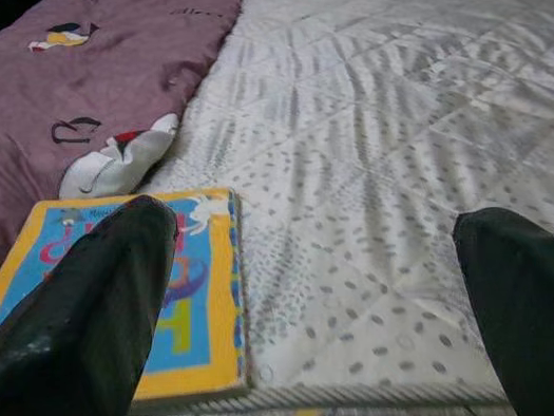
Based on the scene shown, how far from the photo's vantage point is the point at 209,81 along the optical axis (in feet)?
1.884

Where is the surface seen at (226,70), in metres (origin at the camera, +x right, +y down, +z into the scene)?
(-0.071, -0.192, 0.599)

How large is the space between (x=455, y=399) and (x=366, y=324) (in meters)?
0.063

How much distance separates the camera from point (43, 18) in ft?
2.632

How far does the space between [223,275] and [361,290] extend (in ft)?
0.312

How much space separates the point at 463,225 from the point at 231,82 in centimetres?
50.7

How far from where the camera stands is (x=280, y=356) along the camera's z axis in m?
0.258

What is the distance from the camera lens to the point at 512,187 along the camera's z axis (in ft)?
1.190

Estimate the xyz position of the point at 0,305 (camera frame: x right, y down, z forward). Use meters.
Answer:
(-0.180, 0.063, 0.283)

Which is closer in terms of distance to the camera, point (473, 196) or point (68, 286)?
point (68, 286)

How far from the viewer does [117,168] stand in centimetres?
37.7

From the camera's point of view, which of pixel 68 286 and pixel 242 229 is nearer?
pixel 68 286

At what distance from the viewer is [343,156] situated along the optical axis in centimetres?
41.6

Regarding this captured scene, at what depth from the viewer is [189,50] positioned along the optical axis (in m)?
0.612

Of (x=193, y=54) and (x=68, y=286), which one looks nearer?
(x=68, y=286)

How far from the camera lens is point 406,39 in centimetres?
64.7

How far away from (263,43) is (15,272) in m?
0.503
